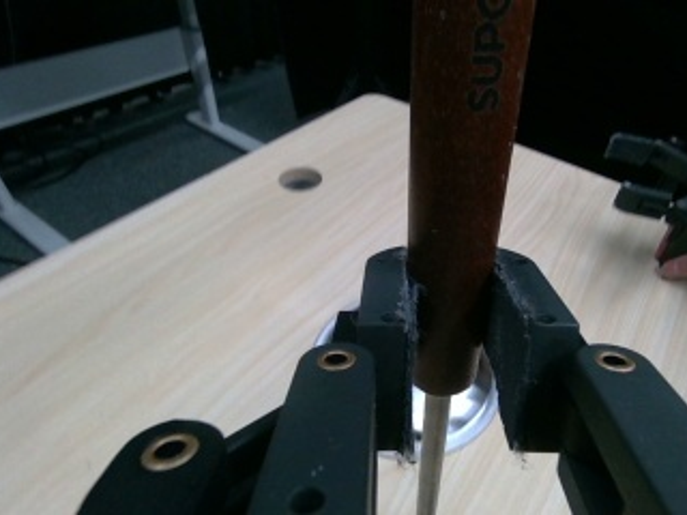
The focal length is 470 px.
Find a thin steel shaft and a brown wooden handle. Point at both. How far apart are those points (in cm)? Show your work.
Thin steel shaft: at (434, 402), depth ≈ 12.4 cm
Brown wooden handle: at (471, 33), depth ≈ 6.8 cm
Offset across the image ≈ 7.1 cm
Depth offset = 12.4 - 6.8 = 5.6 cm
Total distance = sqrt(offset across the image^2 + depth offset^2) = sqrt(7.1^2 + 5.6^2) = 9.0 cm
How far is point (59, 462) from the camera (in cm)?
29.1
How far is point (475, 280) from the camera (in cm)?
9.3
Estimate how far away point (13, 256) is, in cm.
134.9
